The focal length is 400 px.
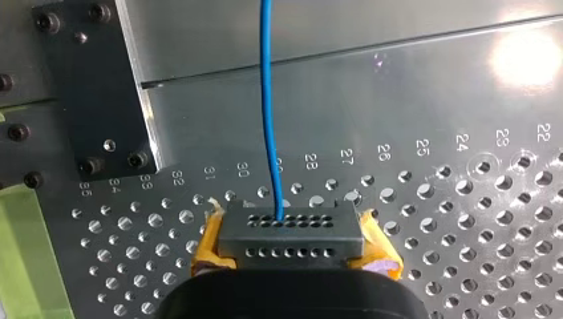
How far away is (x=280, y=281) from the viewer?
0.265 feet

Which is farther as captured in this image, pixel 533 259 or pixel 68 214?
pixel 68 214

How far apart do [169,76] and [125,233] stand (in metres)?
0.102

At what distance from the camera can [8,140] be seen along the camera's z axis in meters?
0.243

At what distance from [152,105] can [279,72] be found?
7.5 cm

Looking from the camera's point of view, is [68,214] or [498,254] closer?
[498,254]

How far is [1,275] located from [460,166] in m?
0.299

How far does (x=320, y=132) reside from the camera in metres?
0.219

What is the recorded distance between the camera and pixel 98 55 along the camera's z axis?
0.218m

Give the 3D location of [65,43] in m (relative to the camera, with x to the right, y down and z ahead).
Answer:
(-0.118, -0.069, 0.219)

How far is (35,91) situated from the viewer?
0.233 metres

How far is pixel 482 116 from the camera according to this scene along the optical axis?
207 mm

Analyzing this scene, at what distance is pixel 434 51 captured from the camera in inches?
7.92

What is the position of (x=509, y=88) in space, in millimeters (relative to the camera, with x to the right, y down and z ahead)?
(113, -41, 202)

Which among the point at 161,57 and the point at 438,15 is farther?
the point at 161,57

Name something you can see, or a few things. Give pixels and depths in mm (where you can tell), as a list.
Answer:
- blue cable [267, 100]
- grey perforated connector block [290, 230]: 113 mm

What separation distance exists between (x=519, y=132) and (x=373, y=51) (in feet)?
0.282

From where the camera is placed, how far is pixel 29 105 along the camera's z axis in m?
0.235
